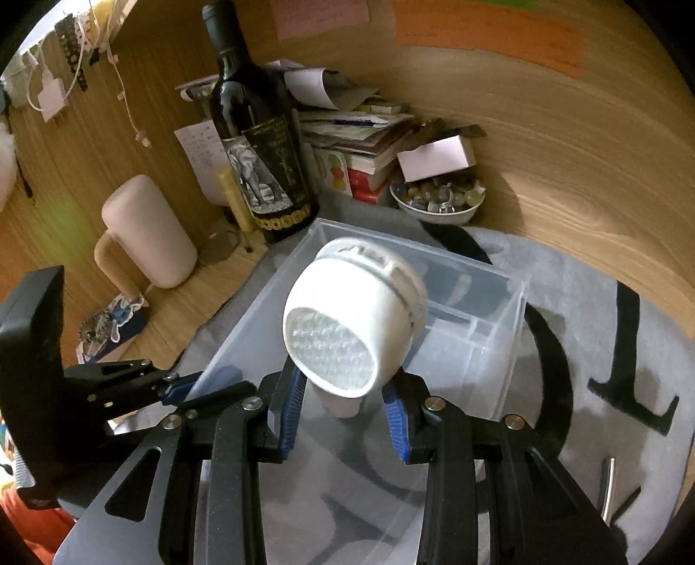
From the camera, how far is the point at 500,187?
10.71 inches

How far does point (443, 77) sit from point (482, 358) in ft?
0.961

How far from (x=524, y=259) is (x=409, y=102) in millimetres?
227

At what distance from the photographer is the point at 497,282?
0.155m

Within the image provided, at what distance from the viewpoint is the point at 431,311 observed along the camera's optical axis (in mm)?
217

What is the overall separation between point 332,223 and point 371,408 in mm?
143

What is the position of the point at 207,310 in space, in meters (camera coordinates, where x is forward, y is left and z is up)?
(0.287, 0.156, -0.026)

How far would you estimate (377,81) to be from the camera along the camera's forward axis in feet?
0.857

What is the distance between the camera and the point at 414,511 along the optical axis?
5.06 inches

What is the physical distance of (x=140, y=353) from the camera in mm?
264

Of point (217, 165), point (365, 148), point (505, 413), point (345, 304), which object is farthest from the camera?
point (217, 165)

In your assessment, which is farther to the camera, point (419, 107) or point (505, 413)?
point (419, 107)

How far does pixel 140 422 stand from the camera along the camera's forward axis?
19.7 cm

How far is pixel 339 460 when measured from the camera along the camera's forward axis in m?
0.162

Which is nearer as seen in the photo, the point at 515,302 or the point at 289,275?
the point at 515,302

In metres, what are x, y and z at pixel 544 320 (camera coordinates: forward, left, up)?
(0.192, -0.187, -0.030)

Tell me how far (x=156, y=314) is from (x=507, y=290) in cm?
39.1

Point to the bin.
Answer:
(499, 347)
